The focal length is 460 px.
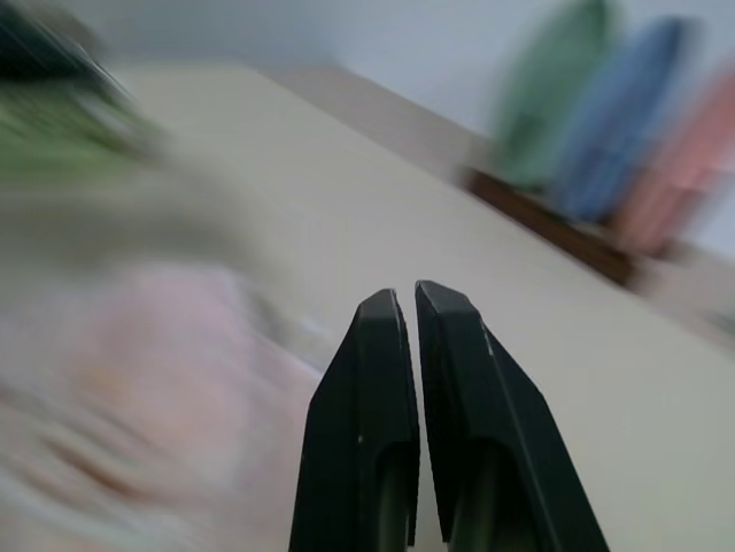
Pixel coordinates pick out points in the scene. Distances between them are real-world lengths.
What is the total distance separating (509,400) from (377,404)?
18 mm

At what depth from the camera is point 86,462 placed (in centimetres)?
18.5

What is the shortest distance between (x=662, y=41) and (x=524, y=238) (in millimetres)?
181

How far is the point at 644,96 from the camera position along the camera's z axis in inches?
13.83

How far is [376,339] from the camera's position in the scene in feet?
0.24

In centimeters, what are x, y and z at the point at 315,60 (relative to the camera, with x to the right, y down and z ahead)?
(-8.5, -39.5, 83.0)

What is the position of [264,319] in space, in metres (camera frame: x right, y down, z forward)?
(-0.056, 0.026, 0.265)

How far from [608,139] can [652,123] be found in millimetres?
34

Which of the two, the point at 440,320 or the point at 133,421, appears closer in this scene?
the point at 440,320

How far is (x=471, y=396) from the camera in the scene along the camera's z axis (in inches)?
2.45

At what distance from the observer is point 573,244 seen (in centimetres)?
40.4

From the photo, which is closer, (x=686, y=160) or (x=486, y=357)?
(x=486, y=357)

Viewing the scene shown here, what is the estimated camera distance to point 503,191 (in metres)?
0.45

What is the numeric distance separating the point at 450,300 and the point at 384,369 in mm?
22

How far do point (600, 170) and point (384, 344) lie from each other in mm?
380

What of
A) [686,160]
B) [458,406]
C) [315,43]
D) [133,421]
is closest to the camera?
[458,406]

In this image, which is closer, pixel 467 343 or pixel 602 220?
pixel 467 343

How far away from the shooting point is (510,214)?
0.45m

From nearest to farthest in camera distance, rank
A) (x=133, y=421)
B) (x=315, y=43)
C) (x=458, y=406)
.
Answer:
(x=458, y=406)
(x=133, y=421)
(x=315, y=43)

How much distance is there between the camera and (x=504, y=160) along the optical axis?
0.44 m

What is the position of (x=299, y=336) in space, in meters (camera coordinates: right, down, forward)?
(-0.035, 0.035, 0.259)

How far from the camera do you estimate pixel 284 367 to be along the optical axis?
23.8 cm
